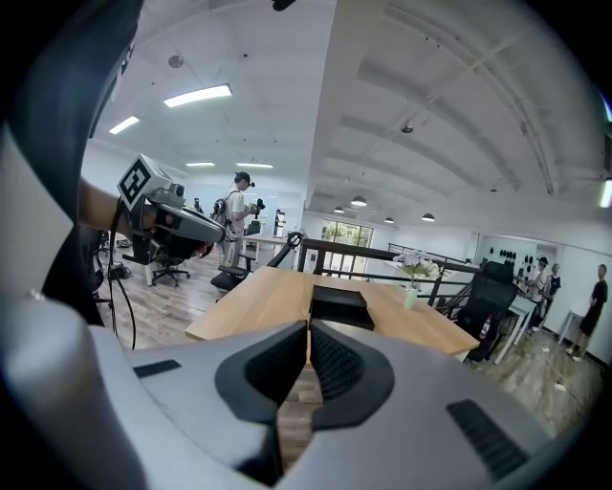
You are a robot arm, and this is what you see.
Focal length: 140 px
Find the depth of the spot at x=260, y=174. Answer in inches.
218.5 inches or so.
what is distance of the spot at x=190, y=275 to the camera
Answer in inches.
Roughly 90.3 inches from the viewpoint.
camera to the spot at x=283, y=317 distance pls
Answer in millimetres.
Close to 532 millimetres.
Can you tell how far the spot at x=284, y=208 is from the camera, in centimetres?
581.9 centimetres, roughly.
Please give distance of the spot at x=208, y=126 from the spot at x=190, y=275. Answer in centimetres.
approx 414.8 centimetres
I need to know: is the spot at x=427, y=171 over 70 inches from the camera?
yes
